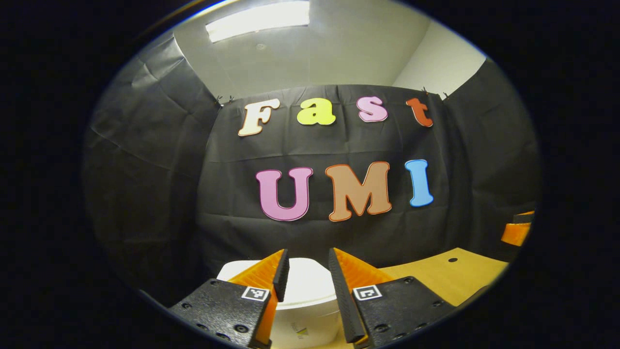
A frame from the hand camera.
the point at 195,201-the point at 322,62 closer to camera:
point at 195,201
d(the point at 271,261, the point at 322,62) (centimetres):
203.8
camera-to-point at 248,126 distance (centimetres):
85.8
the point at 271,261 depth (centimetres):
10.5
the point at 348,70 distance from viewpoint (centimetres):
142.5
